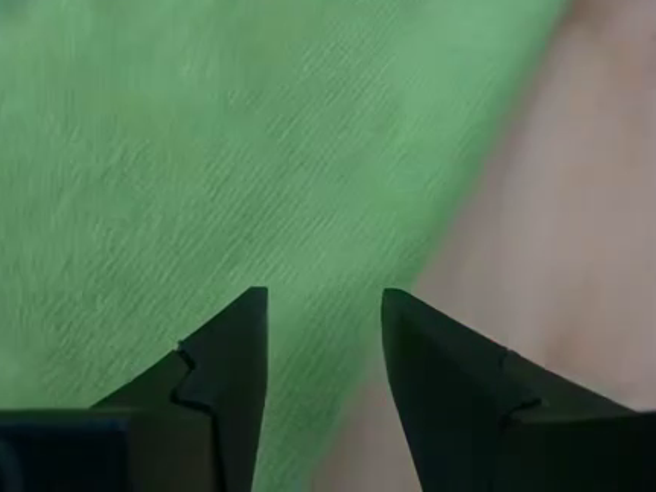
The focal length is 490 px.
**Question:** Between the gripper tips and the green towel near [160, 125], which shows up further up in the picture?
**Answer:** The green towel near [160, 125]

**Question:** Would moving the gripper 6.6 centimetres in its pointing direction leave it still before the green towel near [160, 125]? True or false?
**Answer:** False

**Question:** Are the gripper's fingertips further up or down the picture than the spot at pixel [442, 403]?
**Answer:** Up

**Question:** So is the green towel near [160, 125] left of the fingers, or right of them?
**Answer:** Left

